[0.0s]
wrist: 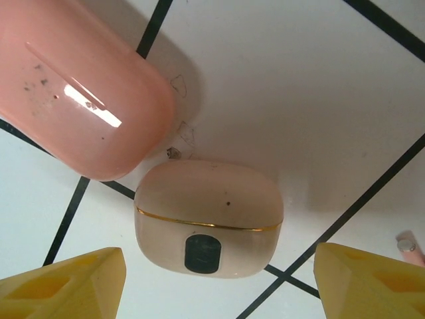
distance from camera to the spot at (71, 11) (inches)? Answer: 2.8 inches.
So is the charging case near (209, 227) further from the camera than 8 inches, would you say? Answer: No.
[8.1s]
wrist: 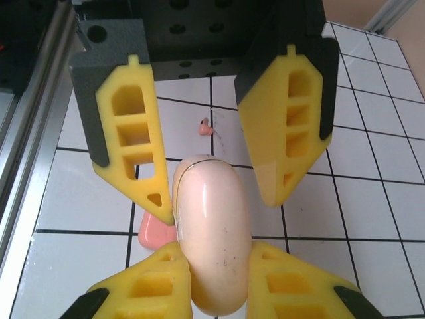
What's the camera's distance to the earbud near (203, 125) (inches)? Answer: 14.8 inches.
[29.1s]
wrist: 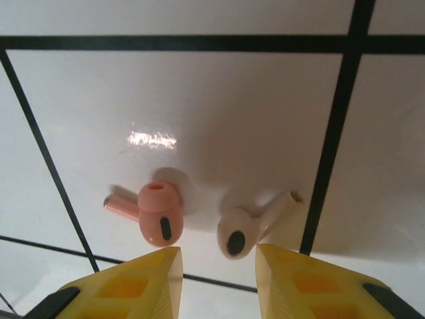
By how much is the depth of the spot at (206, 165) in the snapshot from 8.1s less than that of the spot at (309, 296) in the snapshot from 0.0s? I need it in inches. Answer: 1.8 inches.
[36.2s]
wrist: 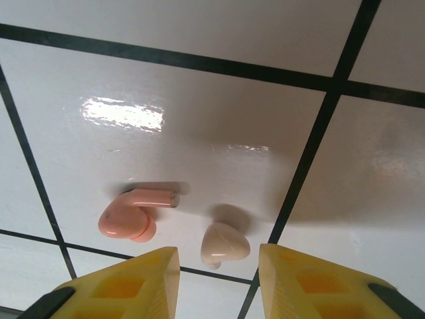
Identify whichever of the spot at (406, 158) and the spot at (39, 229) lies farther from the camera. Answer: The spot at (39, 229).
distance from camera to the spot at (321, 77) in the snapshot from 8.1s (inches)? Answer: 4.0 inches.
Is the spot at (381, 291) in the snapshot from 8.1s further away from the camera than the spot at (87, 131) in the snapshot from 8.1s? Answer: Yes.
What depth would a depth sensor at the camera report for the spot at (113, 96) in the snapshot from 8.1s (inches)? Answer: 3.4 inches.
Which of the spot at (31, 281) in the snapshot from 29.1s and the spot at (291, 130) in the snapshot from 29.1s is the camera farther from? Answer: The spot at (31, 281) in the snapshot from 29.1s.
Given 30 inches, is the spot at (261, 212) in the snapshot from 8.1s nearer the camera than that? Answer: Yes.
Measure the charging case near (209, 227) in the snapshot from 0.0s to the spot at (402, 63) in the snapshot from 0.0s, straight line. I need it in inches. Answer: 3.2 inches.
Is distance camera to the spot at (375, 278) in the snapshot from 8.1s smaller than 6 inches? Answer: No.
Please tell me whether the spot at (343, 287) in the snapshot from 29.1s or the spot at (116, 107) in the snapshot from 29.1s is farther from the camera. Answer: The spot at (116, 107) in the snapshot from 29.1s.
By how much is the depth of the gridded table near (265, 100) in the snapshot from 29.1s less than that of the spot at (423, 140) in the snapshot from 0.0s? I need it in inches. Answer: 0.9 inches.
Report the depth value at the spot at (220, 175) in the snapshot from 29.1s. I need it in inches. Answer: 3.4 inches.
